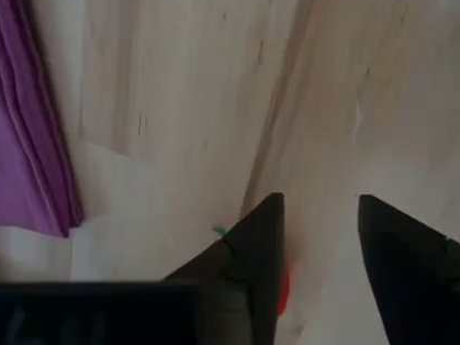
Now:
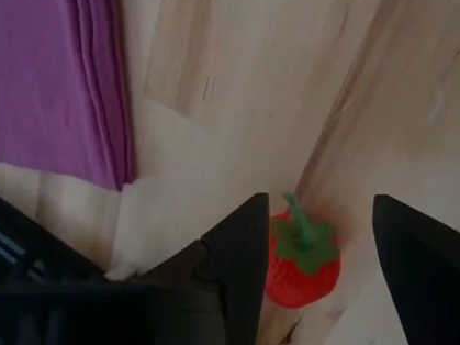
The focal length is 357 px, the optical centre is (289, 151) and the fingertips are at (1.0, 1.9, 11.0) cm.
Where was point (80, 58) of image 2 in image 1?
[7, 111]
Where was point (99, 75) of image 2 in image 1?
[28, 124]
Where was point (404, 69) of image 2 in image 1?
[323, 90]
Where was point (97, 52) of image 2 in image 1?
[22, 102]
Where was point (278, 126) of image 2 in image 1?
[214, 155]
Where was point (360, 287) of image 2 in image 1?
[314, 303]
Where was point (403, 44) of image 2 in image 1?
[318, 67]
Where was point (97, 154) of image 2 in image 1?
[37, 202]
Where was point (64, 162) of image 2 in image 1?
[4, 213]
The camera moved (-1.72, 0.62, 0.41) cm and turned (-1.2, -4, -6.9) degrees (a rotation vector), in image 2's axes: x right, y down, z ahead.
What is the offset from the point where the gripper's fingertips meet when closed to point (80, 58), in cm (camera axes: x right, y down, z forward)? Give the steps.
Same point in image 1: (7, 111)
Lens distortion: small, but the shift is too small to rely on once the turn is undone
Depth by eye ≈ 17.1 cm
Right of the camera = (x - centre x) × depth / focal length = (80 - 289) × 17.1 / 357 = -10.0 cm
Down from the camera = (y - centre y) × depth / focal length = (58 - 151) × 17.1 / 357 = -4.5 cm
Offset = (right, down, depth) - fingertips = (-10.0, -4.5, 17.1) - (1.0, 1.9, 11.0) = (-11.0, -6.4, 6.1) cm
Would closing now pinch that exact spot? no
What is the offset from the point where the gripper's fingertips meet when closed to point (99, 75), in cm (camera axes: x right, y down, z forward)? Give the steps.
Same point in image 1: (28, 124)
Lens distortion: small
Without the rotation = (28, 124) rotated by (1.2, 4, 6.9) degrees = (69, 90)
Parallax in x = 69 - 99 = -30 px
Pixels from centre = 69 - 289 = -220 px
Depth = (focal length × move right - pixels from centre × move ahead) / parallax = (357 × (-1.72) - (-220) × 0.41) / (-30) = (-614.04 - (-90.2)) / (-30) = -523.84 / (-30) = 17.5 cm
Right of the camera = (x - centre x) × depth / focal length = (99 - 289) × 17.5 / 357 = -9.3 cm
Down from the camera = (y - centre y) × depth / focal length = (75 - 151) × 17.5 / 357 = -3.7 cm
Offset = (right, down, depth) - fingertips = (-9.3, -3.7, 17.5) - (1.0, 1.9, 11.0) = (-10.3, -5.6, 6.5) cm
Would closing now pinch that exact spot? no
